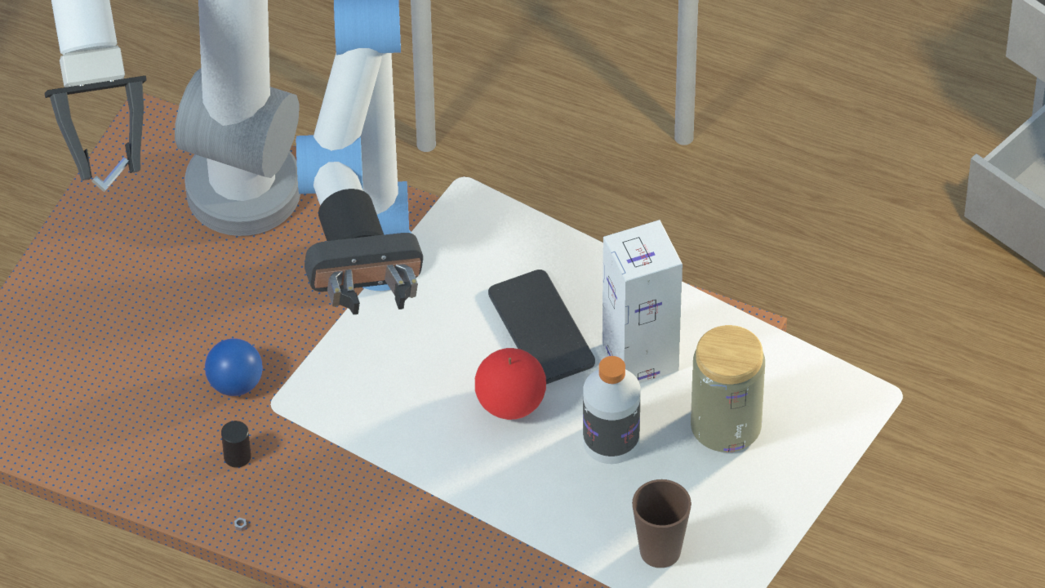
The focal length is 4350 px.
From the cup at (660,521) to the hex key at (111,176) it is 0.7 m.
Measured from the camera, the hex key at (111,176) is 4.8 m away.
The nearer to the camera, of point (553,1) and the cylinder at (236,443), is the cylinder at (236,443).
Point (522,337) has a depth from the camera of 5.1 m.
